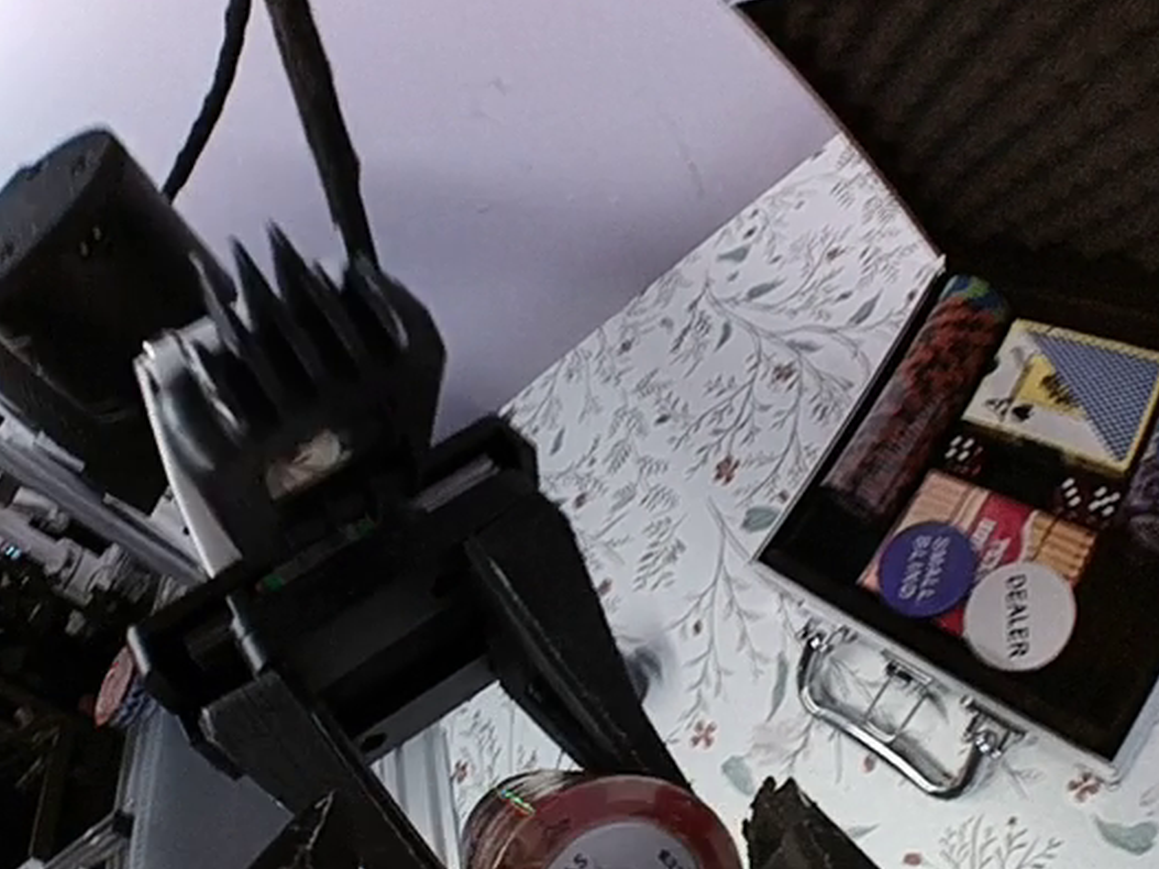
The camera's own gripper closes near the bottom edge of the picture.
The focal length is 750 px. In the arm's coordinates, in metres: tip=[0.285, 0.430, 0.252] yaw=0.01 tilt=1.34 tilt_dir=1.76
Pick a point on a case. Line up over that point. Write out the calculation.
Case: at (1069, 122)
Going straight down, the gripper lands at: (593, 844)
Error right in the picture ≈ 0.188 m
Error up in the picture ≈ 0.210 m
Picture right, in the arm's axes = (cos(yaw), sin(yaw)) = (cos(0.01), sin(0.01)) = (1.000, 0.010)
Picture up, in the arm's axes = (-sin(yaw), cos(yaw)) = (-0.010, 1.000)
Move = error right · picture right + error up · picture up = 0.188 · (1.000, 0.010) + 0.210 · (-0.010, 1.000) = (0.186, 0.212) m
Goal = tip + move = (0.285, 0.430) + (0.186, 0.212) = (0.471, 0.642) m
Distance to move = √(0.186² + 0.212²) = 0.282 m
Lined up to begin with (within 0.02 m)? 0.282 ≥ 0.02, so no
